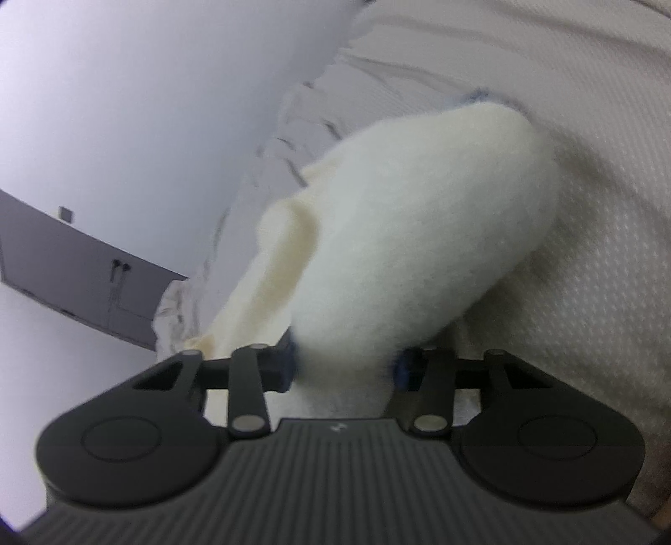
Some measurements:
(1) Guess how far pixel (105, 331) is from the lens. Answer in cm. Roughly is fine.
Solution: 181
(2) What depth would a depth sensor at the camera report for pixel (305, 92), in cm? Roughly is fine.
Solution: 64
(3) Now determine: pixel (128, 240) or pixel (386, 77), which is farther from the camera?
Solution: pixel (128, 240)
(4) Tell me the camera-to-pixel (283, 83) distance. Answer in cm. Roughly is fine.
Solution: 103
